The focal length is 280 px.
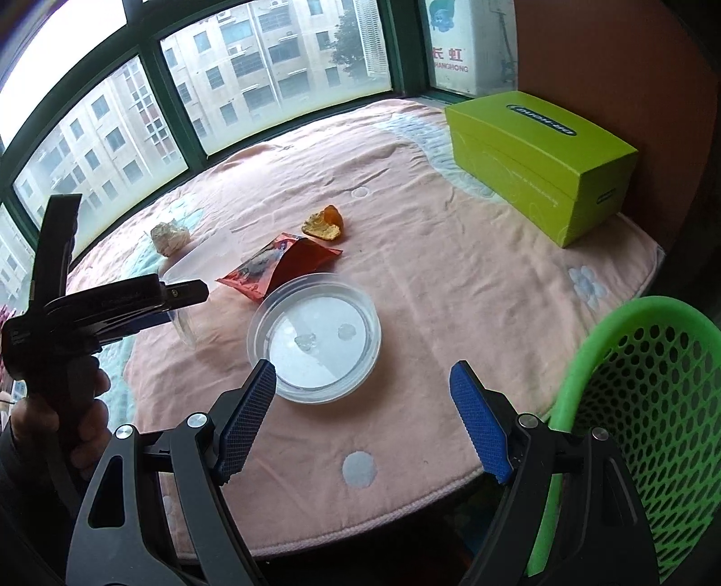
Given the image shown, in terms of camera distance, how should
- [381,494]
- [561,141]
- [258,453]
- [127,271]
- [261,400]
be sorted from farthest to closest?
[127,271]
[561,141]
[258,453]
[381,494]
[261,400]

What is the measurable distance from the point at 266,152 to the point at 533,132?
51.1 centimetres

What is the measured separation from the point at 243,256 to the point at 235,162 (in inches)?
14.09

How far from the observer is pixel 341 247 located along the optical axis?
0.28 m

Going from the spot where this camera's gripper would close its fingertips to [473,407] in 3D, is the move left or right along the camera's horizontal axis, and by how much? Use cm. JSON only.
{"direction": "right", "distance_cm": 3.9}

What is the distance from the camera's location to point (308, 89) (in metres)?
0.58

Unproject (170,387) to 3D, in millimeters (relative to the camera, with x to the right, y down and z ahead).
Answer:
(-184, 92, 207)

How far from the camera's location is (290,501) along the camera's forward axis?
0.14 meters

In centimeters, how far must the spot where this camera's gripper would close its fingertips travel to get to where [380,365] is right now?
6.3

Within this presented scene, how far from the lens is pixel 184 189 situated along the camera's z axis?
0.52 metres

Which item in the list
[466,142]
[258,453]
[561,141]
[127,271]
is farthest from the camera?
[127,271]

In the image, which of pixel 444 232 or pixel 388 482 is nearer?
pixel 388 482

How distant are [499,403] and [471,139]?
1.000 feet

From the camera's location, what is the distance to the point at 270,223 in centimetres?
33.4

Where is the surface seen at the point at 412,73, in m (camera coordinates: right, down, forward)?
(0.141, -0.614, 0.598)

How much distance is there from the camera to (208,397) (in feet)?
0.64

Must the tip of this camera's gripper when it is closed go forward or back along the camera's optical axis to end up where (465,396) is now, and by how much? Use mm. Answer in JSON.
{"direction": "back", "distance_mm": 32}

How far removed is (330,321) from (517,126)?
0.858 ft

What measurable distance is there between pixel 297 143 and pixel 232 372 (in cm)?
49.1

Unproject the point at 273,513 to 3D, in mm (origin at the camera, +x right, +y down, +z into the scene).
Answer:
(-59, 146, 132)

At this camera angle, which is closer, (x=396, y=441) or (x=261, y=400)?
(x=261, y=400)

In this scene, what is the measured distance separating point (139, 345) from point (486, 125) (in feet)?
1.53

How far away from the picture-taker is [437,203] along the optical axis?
11.46 inches

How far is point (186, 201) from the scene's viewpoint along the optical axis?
474 millimetres

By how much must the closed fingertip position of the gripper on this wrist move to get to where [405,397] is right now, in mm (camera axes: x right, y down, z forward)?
(27, 33, 42)

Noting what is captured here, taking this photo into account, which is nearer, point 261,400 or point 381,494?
point 261,400

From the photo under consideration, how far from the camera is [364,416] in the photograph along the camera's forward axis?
0.554ft
